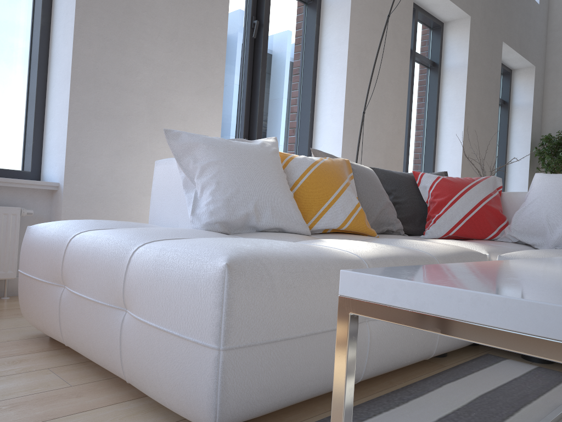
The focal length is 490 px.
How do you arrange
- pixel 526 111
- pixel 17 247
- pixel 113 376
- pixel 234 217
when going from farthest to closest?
1. pixel 526 111
2. pixel 17 247
3. pixel 234 217
4. pixel 113 376

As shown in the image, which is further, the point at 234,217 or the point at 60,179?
the point at 60,179

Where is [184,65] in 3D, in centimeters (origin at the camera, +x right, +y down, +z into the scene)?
(-60, -91, 302)

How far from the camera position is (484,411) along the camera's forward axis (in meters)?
1.32

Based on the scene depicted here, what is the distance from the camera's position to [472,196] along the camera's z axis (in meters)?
2.65

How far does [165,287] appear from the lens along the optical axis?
1.11 metres

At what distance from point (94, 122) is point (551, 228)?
2.40 meters

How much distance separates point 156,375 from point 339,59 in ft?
11.9

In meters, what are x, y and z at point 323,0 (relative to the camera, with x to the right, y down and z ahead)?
(0.38, -1.90, 4.40)

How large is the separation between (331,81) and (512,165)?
461cm

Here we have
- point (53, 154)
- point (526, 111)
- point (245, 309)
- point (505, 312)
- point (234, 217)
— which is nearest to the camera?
point (505, 312)

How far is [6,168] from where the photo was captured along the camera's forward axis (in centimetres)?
276

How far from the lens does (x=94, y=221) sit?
180 centimetres

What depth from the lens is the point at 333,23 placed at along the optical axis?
14.1ft

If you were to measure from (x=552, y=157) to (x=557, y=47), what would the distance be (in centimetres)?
199

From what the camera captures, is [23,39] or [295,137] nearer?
[23,39]

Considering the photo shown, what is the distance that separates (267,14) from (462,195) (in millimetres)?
2281

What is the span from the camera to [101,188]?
2682mm

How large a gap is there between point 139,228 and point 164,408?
1.82 ft

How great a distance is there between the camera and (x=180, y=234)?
1.46 m

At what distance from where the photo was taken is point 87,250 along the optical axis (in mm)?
1448

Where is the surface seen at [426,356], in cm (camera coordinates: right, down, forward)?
(48, 48, 160)

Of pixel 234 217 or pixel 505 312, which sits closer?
pixel 505 312
